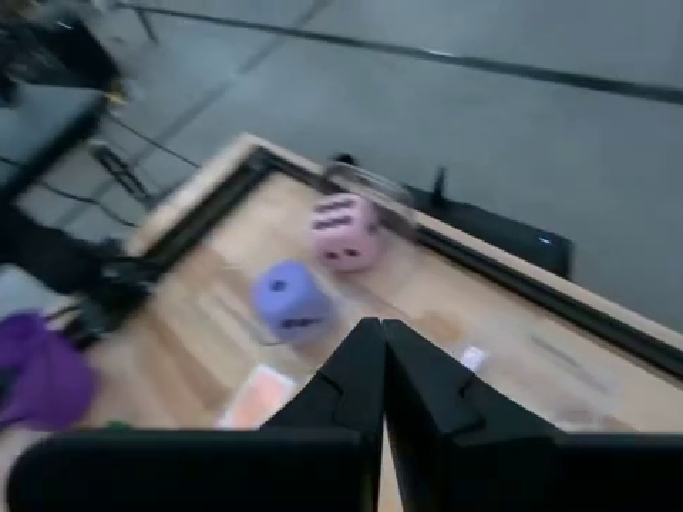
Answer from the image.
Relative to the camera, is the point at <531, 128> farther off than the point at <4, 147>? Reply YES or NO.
YES
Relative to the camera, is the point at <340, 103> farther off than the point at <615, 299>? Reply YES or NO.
YES
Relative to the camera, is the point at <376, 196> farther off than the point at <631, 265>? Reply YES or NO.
NO
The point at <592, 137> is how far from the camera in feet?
6.0 ft
